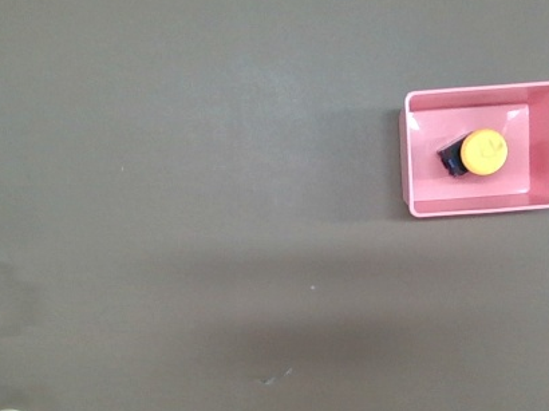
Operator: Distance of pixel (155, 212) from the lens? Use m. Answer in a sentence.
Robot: Pixel (155, 212) sits 0.539 m from the camera.
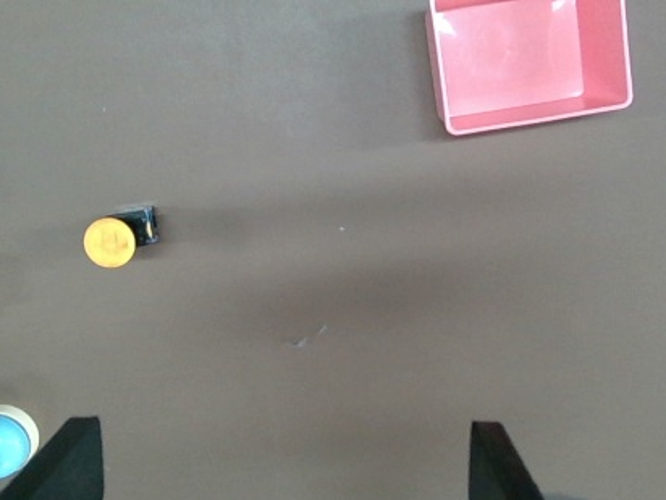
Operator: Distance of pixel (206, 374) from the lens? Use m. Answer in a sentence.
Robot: Pixel (206, 374) sits 0.588 m from the camera.
